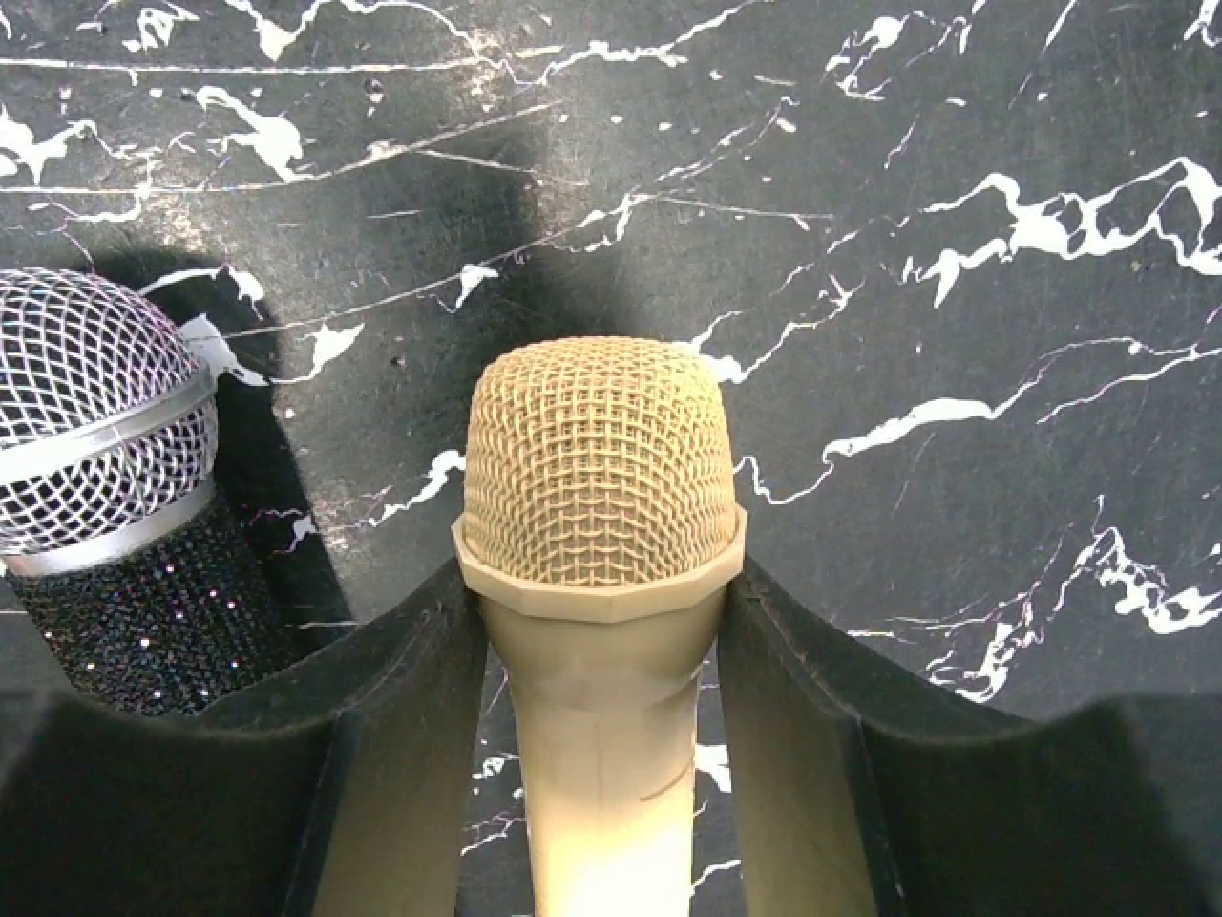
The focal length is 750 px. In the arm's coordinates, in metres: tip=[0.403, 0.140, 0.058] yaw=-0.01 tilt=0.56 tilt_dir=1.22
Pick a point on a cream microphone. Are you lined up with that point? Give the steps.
Cream microphone: pixel (600, 530)
Where the gripper would land: (604, 565)
Offset right in the picture ≈ -0.006 m
Offset up in the picture ≈ 0.022 m
Picture right, in the arm's axes = (cos(yaw), sin(yaw)) = (cos(-0.01), sin(-0.01)) = (1.000, -0.010)
Picture up, in the arm's axes = (-sin(yaw), cos(yaw)) = (0.010, 1.000)
Move = offset right × picture right + offset up × picture up = -0.006 × (1.000, -0.010) + 0.022 × (0.010, 1.000) = (-0.006, 0.022) m
Target = tip + move = (0.403, 0.140) + (-0.006, 0.022) = (0.397, 0.162) m
Length of the move = √((-0.006)² + 0.022²) = 0.023 m
Lined up (within 0.02 m)? 0.023 ≥ 0.02, so no
